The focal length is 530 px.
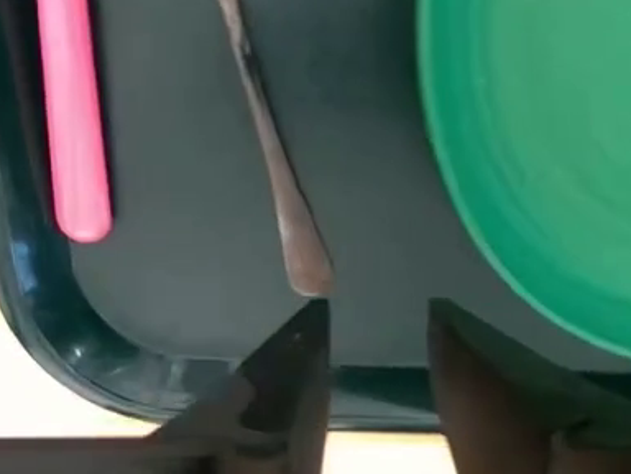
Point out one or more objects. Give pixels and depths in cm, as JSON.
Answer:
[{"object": "silver spoon", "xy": [301, 246], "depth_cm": 21.9}, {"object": "pink-handled fork", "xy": [71, 111], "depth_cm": 18.2}]

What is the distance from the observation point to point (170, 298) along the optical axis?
0.230 m

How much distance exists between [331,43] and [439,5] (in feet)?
0.125

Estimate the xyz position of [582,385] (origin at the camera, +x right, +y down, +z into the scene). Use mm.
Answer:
(33, 19, 66)

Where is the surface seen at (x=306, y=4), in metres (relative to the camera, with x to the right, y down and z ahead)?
(-0.003, -0.077, 0.175)

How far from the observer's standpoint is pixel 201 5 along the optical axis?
0.576 feet

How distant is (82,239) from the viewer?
20.3 cm

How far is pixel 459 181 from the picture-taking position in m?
0.185

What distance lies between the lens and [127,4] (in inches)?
6.90

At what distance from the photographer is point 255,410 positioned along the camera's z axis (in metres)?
0.061

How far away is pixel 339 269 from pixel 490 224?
0.211 feet

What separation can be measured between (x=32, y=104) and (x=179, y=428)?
0.546 ft

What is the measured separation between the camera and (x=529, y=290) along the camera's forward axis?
204 mm

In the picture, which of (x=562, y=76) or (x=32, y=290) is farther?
(x=32, y=290)

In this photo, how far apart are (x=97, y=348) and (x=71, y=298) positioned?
2.4 centimetres

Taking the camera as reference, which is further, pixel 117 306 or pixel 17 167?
pixel 117 306

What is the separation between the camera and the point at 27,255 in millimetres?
205
